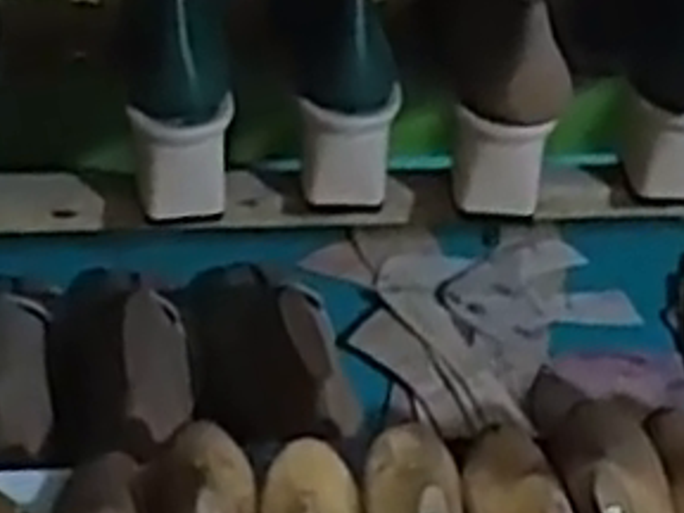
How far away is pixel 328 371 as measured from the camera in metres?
0.89

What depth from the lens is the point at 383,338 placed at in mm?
1067

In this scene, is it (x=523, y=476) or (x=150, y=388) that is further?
(x=150, y=388)

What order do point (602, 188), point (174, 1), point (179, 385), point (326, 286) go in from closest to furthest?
point (174, 1) < point (602, 188) < point (179, 385) < point (326, 286)

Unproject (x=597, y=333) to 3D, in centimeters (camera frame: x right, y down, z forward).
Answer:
(19.4, 5.9, 110.7)

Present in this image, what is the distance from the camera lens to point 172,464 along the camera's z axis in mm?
778

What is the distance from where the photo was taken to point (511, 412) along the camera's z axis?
40.82 inches

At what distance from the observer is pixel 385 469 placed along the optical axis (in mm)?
777

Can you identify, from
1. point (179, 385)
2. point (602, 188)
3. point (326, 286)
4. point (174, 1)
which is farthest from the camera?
point (326, 286)

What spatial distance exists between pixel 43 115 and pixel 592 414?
0.56 meters

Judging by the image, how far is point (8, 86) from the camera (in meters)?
1.17

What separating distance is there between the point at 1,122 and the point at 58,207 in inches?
15.46

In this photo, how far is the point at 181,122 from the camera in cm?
76.8

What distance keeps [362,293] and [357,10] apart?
14.90 inches

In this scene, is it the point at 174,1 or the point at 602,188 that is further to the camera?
the point at 602,188

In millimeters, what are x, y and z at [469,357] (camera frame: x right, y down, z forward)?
(93, 74, 1064)

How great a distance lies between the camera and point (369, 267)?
1.14m

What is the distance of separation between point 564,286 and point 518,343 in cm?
8.2

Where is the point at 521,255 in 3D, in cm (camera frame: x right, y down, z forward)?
(14.4, -0.1, 117.3)

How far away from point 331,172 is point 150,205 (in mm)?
101

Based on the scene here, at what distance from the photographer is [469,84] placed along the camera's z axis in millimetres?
795

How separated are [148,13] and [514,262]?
493 millimetres

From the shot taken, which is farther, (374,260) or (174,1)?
(374,260)
